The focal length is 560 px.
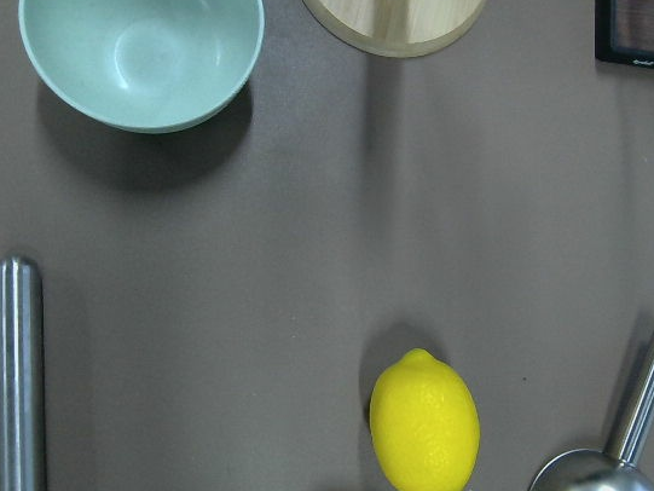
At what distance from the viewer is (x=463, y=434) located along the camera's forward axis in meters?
0.313

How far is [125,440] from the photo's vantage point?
1.120 feet

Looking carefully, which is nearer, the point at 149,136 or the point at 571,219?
the point at 149,136

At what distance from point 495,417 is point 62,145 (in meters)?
0.337

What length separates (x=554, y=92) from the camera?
0.417 metres

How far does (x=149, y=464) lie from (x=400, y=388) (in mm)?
162

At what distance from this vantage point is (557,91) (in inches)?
16.45

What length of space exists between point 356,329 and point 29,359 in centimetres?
19.8

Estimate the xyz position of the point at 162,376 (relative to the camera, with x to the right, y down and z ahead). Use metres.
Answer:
(-0.103, 0.082, 0.350)

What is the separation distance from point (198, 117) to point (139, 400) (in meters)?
0.176

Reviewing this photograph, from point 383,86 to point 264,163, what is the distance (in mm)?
102

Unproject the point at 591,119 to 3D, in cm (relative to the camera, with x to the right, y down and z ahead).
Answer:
(19.8, -9.4, 41.9)

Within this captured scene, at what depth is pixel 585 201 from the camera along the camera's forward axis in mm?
410

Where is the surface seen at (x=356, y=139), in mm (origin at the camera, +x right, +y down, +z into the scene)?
(20, -73, 389)

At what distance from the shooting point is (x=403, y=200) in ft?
1.275

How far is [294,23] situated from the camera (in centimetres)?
39.4

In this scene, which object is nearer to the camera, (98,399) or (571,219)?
(98,399)

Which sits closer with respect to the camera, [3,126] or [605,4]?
[3,126]

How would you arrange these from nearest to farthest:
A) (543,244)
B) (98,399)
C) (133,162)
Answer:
(98,399) < (133,162) < (543,244)

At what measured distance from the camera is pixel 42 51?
0.319m

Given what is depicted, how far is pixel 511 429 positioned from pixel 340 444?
11.9 cm

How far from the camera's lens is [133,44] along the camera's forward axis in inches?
14.53

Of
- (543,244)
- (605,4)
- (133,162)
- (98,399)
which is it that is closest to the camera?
(98,399)
